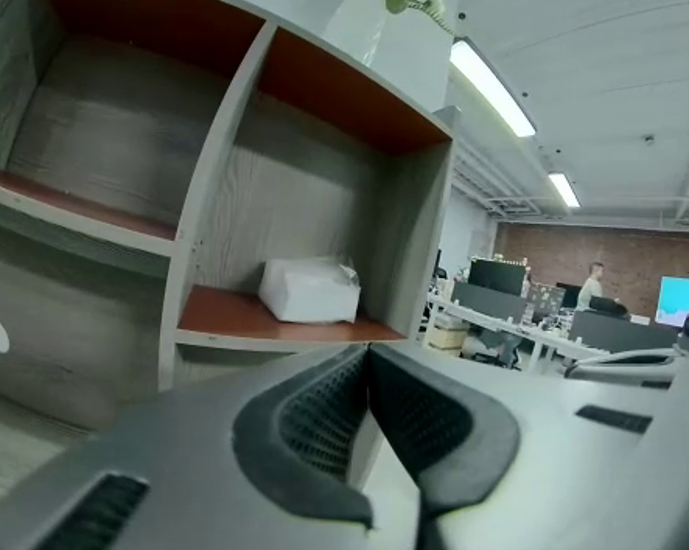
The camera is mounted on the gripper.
Input: Is the separation between the point at (x=198, y=336) and the camera under 4 inches? Yes or no?
Output: no
Input: Which has the larger distance to the camera, the point at (x=235, y=193) or the point at (x=517, y=213)?
Output: the point at (x=517, y=213)
Input: I'd like the distance from the camera to the point at (x=582, y=212).
Output: 118.3 inches
